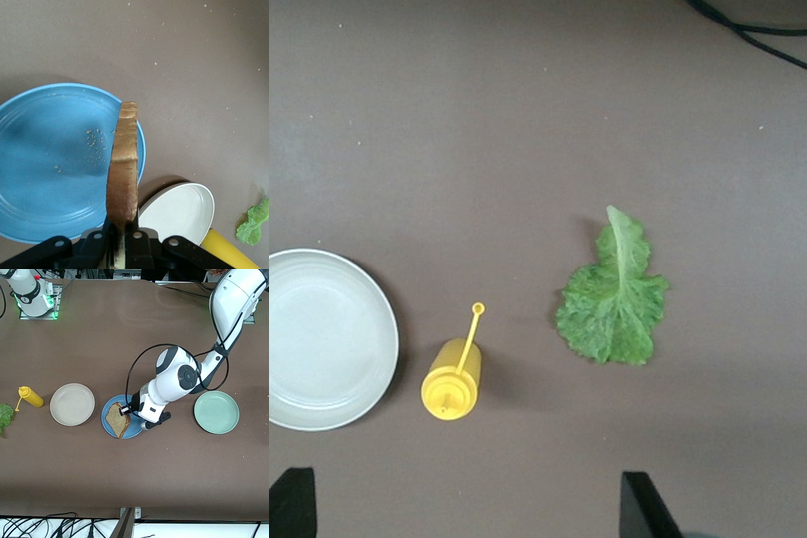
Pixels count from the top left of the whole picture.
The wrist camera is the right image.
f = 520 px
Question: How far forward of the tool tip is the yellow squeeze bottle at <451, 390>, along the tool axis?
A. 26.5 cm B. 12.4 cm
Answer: A

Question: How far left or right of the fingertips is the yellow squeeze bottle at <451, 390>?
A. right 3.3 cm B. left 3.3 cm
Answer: B

